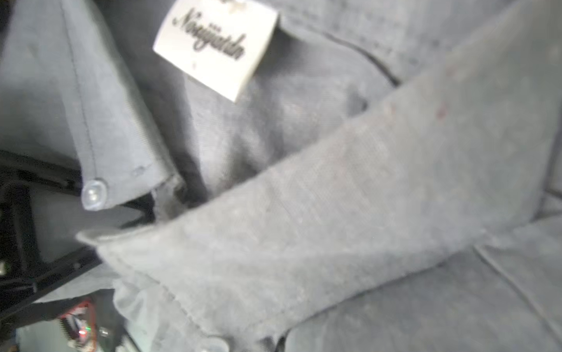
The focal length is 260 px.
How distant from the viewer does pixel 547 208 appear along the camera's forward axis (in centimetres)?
5.4

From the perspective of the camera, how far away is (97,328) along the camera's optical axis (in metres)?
0.292

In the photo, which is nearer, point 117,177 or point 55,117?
point 117,177

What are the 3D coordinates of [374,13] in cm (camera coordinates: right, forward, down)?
(2.2, 6.3, -3.5)

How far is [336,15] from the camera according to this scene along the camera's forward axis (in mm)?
68

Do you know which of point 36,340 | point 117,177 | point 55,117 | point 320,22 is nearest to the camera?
point 320,22

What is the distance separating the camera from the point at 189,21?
9.1cm

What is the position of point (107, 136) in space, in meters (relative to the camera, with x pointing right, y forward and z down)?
(-0.067, 0.110, -0.014)

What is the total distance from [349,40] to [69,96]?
0.114 m

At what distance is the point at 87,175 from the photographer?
11.6cm

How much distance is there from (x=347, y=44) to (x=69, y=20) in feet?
0.353

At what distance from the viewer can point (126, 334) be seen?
0.272 meters

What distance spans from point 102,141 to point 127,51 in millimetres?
36

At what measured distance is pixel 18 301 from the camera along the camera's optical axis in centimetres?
11.4

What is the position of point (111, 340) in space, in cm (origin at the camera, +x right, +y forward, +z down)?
(-17.7, 27.7, 16.2)

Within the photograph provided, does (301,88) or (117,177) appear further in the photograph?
(117,177)

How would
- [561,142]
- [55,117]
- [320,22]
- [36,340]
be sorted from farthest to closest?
1. [36,340]
2. [55,117]
3. [320,22]
4. [561,142]

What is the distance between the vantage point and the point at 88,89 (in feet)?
0.367

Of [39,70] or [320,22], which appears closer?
[320,22]

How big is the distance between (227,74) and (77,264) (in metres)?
0.113

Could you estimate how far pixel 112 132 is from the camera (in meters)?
0.108

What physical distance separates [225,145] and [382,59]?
0.182ft
